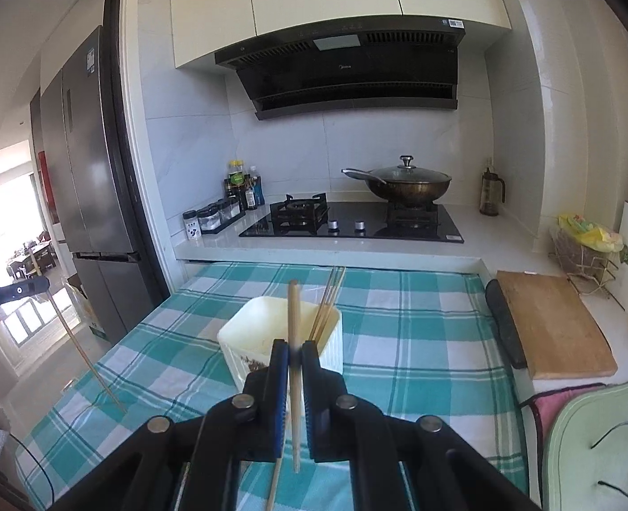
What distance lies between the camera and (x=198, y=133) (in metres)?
1.034

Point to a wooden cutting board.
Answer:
(552, 322)

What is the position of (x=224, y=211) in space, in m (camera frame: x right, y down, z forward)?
(-0.372, -0.185, 1.092)

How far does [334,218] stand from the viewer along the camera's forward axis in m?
1.014

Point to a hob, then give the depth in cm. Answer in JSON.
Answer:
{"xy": [351, 224], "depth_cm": 93.5}

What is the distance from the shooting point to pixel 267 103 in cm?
108.3

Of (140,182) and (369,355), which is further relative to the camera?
(140,182)

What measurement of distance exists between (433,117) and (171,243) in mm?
1200

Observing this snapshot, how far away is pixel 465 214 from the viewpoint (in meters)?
0.980

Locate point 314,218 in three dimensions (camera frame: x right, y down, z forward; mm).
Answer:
(1, -137, 1001)

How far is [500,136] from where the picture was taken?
34.09 inches

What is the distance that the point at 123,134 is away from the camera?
70.8 cm

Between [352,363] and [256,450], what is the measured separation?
43.3 cm

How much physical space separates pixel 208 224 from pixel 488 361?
1.005 meters

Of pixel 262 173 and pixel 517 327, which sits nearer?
pixel 517 327

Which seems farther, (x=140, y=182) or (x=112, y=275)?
(x=112, y=275)

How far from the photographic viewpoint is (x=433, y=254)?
2.259 ft

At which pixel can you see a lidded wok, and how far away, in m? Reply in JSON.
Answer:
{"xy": [404, 184], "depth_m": 0.802}

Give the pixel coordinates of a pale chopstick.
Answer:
[293, 317]

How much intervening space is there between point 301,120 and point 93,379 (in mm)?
1263

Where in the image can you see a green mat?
(597, 447)

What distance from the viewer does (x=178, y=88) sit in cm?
86.5

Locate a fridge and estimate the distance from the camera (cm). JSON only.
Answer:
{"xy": [88, 179], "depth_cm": 87.7}
